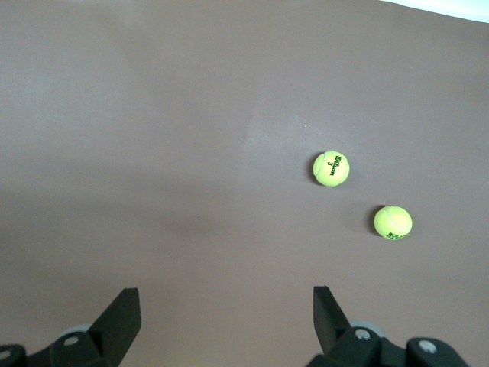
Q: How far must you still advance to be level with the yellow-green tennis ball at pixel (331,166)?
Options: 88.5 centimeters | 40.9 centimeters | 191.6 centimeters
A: 40.9 centimeters
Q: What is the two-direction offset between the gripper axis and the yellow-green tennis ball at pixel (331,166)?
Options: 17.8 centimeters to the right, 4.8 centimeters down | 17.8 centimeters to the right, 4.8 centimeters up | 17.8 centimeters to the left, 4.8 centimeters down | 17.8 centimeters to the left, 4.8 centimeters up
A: 17.8 centimeters to the right, 4.8 centimeters up
